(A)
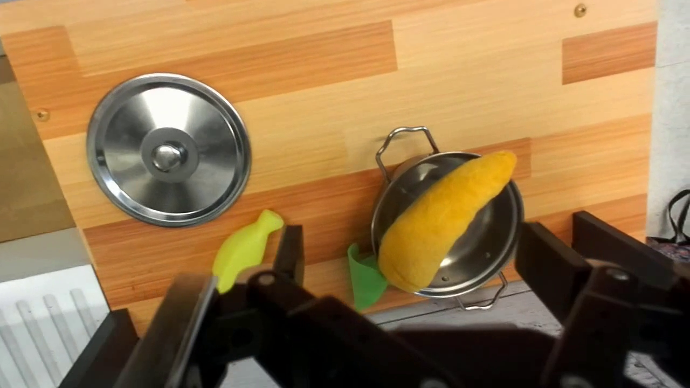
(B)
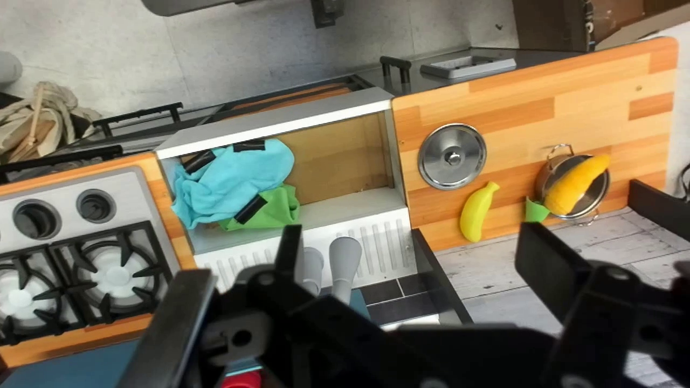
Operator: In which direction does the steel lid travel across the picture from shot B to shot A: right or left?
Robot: left
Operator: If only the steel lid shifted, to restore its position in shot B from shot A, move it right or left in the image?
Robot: right
